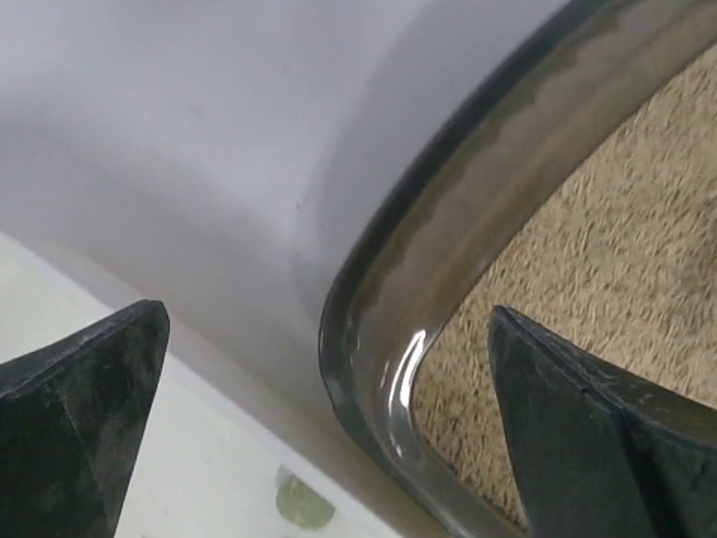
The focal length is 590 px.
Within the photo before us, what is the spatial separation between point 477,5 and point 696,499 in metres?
0.265

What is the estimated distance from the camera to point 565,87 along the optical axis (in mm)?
191

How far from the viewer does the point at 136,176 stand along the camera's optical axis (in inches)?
12.00

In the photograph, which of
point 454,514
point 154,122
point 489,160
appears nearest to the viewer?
point 489,160

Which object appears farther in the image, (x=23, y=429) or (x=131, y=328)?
(x=131, y=328)

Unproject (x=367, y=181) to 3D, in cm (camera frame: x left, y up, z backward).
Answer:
(-0.4, 4.5, -29.9)

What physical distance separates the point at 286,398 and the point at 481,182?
0.176 metres

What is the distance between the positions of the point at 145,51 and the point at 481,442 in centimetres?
25.4

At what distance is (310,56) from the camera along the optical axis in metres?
0.289

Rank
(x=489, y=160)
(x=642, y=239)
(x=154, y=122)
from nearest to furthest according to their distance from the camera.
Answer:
(x=489, y=160) → (x=642, y=239) → (x=154, y=122)

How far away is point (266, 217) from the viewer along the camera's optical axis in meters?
0.305

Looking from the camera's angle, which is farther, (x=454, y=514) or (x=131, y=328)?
(x=454, y=514)

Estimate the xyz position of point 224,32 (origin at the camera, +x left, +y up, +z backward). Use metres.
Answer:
(0.067, 0.119, -0.290)

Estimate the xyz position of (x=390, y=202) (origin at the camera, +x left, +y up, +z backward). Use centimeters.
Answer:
(-1.3, 2.7, -24.0)

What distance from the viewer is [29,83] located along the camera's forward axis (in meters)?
0.300

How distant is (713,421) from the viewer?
0.078 meters

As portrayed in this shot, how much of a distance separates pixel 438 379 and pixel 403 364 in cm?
6.2

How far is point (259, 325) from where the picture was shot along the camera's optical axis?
0.314 metres

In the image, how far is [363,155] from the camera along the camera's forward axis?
0.974 ft

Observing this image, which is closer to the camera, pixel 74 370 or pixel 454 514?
pixel 74 370

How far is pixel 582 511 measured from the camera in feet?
0.311

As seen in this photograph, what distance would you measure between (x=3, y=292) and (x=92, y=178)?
3.12 inches

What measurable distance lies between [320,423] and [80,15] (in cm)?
24.7
